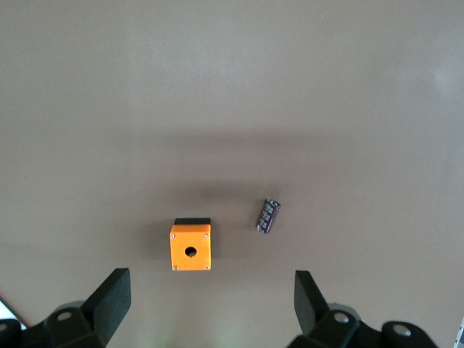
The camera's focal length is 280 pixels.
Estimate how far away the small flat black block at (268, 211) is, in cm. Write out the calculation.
Physical span ≈ 6.7 cm
Endpoints: (261, 232), (273, 200)
Span in the image = √((273 - 261)² + (232 - 200)²) = 34 px
Depth = focal length · physical span / span in the image = 280 · 6.7 / 34 = 55.2 cm
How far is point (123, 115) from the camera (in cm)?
49.7
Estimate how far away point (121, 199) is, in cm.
54.0
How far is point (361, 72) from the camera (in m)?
0.496
